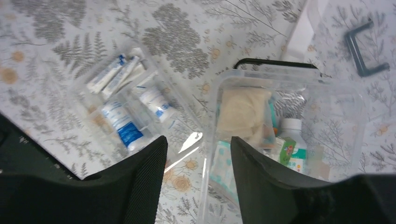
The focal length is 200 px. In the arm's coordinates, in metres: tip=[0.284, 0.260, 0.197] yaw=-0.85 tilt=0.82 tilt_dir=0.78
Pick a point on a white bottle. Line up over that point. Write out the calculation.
White bottle: pixel (291, 131)
Spot straight below the gripper: (207, 118)
Error right in the image ≈ 0.136 m
Error up in the image ≈ -0.020 m
Image right, in the arm's axes = (cos(yaw), sin(yaw)) = (cos(-0.85), sin(-0.85)) = (0.660, -0.751)
Image up, in the arm's axes = (-sin(yaw), cos(yaw)) = (0.751, 0.660)
Move = error right × image right + error up × image up = 0.136 × (0.660, -0.751) + (-0.020) × (0.751, 0.660) = (0.075, -0.115) m
New position = tip + move = (0.284, 0.260) + (0.075, -0.115) = (0.359, 0.145) m
Length of the move = √(0.075² + (-0.115)²) = 0.137 m
Lined up before moving (within 0.02 m)? 0.137 ≥ 0.02, so no
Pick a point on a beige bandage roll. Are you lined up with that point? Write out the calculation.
Beige bandage roll: pixel (243, 112)
Spot straight below the gripper: (207, 118)
Error right in the image ≈ 0.051 m
Error up in the image ≈ 0.013 m
Image right, in the arm's axes = (cos(yaw), sin(yaw)) = (cos(-0.85), sin(-0.85)) = (0.660, -0.751)
Image up, in the arm's axes = (-sin(yaw), cos(yaw)) = (0.751, 0.660)
Move = error right × image right + error up × image up = 0.051 × (0.660, -0.751) + 0.013 × (0.751, 0.660) = (0.043, -0.030) m
New position = tip + move = (0.284, 0.260) + (0.043, -0.030) = (0.327, 0.230) m
Length of the move = √(0.043² + (-0.030)²) = 0.052 m
Lined up (within 0.02 m)? 0.052 ≥ 0.02, so no
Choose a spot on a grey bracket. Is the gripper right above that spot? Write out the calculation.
Grey bracket: pixel (356, 52)
Spot straight below the gripper: (207, 118)
Error right in the image ≈ 0.236 m
Error up in the image ≈ 0.105 m
Image right, in the arm's axes = (cos(yaw), sin(yaw)) = (cos(-0.85), sin(-0.85)) = (0.660, -0.751)
Image up, in the arm's axes = (-sin(yaw), cos(yaw)) = (0.751, 0.660)
Move = error right × image right + error up × image up = 0.236 × (0.660, -0.751) + 0.105 × (0.751, 0.660) = (0.235, -0.108) m
New position = tip + move = (0.284, 0.260) + (0.235, -0.108) = (0.519, 0.152) m
Length of the move = √(0.235² + (-0.108)²) = 0.259 m
Lined up (within 0.02 m)? 0.259 ≥ 0.02, so no
